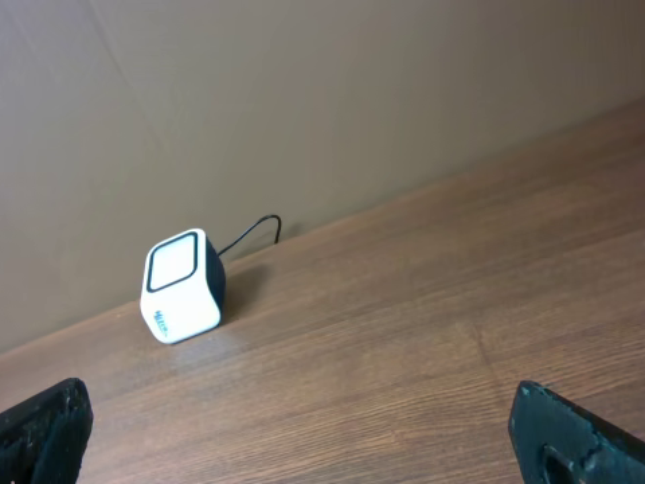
the white barcode scanner located at 184,269 depth along approach from the fingertips - 39 centimeters.
left or right from the jaws to the white barcode scanner located at 184,269 - Left.
